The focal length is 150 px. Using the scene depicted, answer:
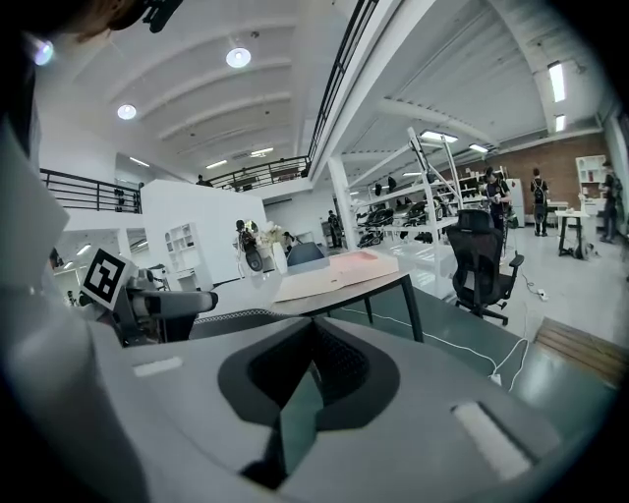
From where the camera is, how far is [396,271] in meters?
0.566

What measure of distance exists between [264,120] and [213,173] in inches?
157.37

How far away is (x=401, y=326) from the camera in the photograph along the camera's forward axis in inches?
42.36

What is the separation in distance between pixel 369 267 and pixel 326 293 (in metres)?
0.193

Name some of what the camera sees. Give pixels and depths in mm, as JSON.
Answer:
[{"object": "folder", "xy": [335, 274], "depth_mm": 711}]

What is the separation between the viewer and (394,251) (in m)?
2.108

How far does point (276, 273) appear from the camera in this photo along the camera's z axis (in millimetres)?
1023

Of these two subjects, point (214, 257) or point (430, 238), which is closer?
point (430, 238)

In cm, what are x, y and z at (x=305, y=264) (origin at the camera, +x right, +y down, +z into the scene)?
(-7.7, 14.4, 109.5)

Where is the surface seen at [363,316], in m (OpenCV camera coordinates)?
(0.479, 0.720, 1.373)

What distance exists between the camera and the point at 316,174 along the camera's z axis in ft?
14.033

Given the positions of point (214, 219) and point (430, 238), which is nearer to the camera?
point (430, 238)

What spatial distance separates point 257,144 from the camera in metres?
6.475

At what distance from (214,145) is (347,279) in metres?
8.215

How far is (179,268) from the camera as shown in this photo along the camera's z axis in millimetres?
3227

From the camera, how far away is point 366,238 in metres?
2.851

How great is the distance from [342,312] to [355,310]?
5.60 inches

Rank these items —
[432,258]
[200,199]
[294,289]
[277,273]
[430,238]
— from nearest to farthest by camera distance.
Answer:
1. [294,289]
2. [277,273]
3. [432,258]
4. [430,238]
5. [200,199]
